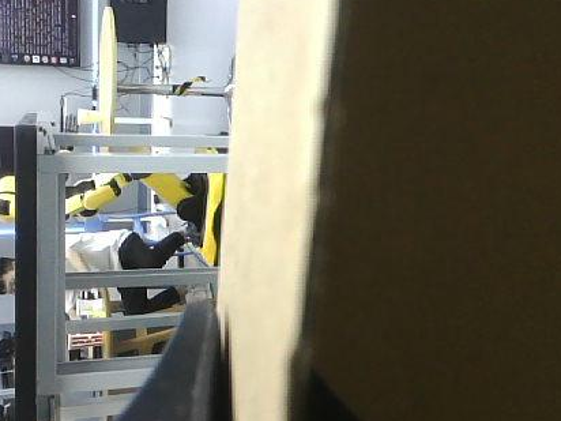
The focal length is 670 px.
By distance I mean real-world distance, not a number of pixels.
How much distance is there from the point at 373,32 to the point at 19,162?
1539 mm

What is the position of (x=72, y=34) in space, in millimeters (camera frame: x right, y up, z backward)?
(-1631, 1385, -5138)

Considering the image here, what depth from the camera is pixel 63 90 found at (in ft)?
17.104

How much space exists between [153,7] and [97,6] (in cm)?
44.0

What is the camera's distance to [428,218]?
0.275 ft

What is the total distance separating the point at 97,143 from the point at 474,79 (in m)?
2.089

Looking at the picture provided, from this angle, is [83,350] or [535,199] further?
[83,350]

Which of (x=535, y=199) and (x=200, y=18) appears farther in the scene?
(x=200, y=18)

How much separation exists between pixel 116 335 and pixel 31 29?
318.6 centimetres

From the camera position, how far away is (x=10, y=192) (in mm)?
3069

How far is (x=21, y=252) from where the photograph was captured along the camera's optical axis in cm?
152.0

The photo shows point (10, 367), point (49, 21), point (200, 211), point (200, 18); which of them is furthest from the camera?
point (49, 21)

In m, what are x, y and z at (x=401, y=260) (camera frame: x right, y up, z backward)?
(0.015, -0.006, -0.085)

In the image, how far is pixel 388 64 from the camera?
78 millimetres

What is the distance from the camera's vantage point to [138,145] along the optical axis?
2138 mm

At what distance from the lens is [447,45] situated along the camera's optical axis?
0.079 metres

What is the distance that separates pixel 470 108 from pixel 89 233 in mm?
3636

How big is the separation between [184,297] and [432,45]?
10.745 ft

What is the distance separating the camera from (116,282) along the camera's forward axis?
2.627 m

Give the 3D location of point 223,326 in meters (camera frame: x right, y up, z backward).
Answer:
(-0.009, -0.019, -0.109)

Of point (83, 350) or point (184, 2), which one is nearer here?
point (83, 350)

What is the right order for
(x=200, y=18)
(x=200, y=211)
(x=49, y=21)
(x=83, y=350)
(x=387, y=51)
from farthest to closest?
(x=49, y=21) > (x=200, y=18) > (x=200, y=211) > (x=83, y=350) > (x=387, y=51)

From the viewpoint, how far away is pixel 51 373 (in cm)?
160.7
